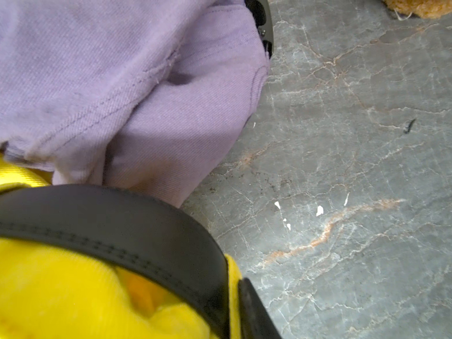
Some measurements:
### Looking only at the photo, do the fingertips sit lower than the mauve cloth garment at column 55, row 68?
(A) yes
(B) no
(A)

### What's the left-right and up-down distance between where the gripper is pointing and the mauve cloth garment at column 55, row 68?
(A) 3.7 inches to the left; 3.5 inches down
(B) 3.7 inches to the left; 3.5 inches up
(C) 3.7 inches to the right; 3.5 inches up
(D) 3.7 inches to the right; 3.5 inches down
(B)

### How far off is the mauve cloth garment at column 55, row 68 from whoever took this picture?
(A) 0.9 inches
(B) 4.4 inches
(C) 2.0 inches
(B)

